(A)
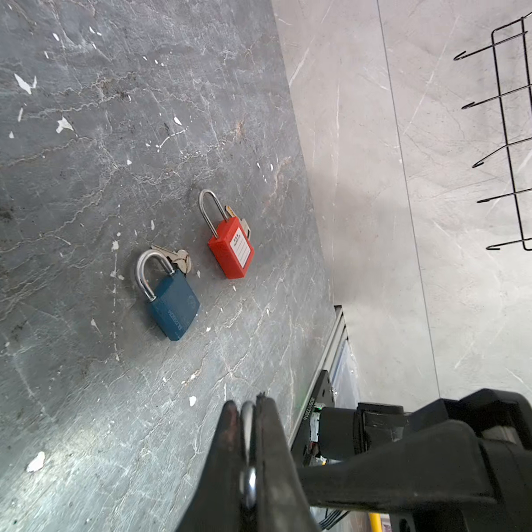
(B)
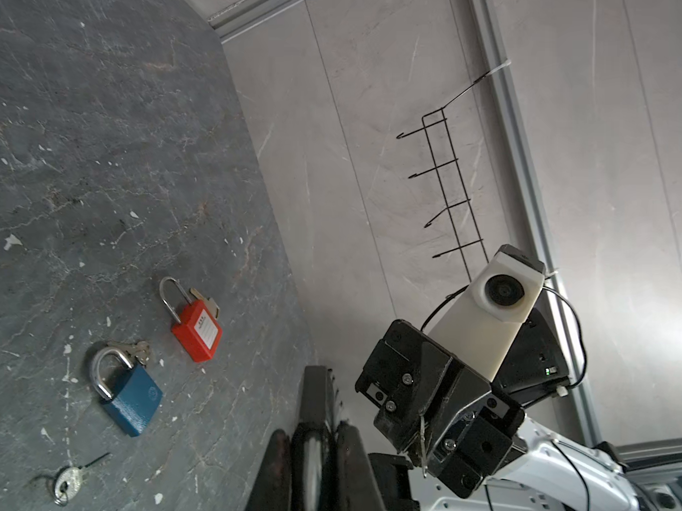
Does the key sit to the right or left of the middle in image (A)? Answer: Left.
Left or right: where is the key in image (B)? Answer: Left.
